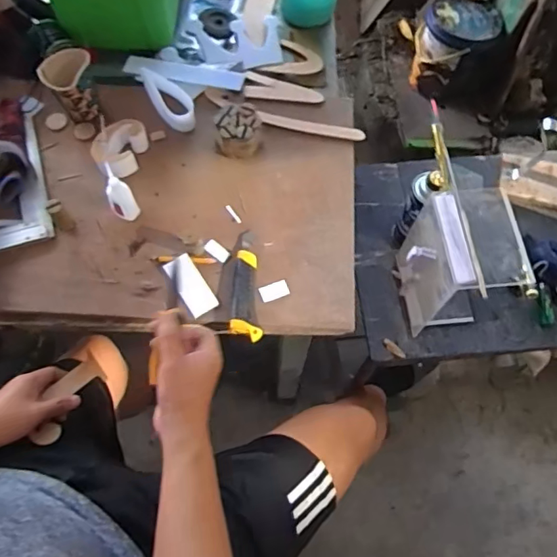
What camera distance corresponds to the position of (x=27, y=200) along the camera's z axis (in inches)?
30.28

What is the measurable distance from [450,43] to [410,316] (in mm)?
1000

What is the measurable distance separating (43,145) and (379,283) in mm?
621

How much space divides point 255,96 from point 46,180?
363 mm

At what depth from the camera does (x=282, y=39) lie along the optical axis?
948 mm

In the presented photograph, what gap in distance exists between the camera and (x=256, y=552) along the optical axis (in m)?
0.625

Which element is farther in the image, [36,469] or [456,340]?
[456,340]

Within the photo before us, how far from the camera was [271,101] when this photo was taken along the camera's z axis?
0.861 meters

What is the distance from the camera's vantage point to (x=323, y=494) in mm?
677

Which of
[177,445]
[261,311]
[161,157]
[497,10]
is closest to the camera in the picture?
[177,445]

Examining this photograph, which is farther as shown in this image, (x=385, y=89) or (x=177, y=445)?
(x=385, y=89)

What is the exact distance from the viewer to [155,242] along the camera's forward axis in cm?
76.0

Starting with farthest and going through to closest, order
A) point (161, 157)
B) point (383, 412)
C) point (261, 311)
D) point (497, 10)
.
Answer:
point (497, 10), point (383, 412), point (161, 157), point (261, 311)

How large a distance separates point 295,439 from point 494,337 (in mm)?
425

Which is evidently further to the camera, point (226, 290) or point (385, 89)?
point (385, 89)

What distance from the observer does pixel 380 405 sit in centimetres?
105.5

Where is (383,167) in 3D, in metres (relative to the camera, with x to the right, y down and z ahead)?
(0.213, -0.224, 1.039)

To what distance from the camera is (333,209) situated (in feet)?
2.572

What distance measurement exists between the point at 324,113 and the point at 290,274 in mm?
301

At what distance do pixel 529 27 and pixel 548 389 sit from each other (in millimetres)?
1054

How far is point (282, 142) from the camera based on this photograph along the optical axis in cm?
83.9

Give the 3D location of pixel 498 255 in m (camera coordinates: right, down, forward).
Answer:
(0.311, -0.032, 0.726)

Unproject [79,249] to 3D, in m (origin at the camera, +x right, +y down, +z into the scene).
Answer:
(-0.294, -0.042, 0.757)
